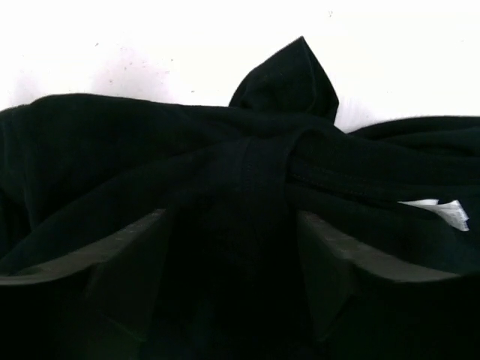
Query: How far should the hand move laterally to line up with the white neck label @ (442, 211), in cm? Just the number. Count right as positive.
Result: +10.3
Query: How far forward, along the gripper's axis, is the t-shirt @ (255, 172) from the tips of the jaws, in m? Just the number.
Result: 0.012
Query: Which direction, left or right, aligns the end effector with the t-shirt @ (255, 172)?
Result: right
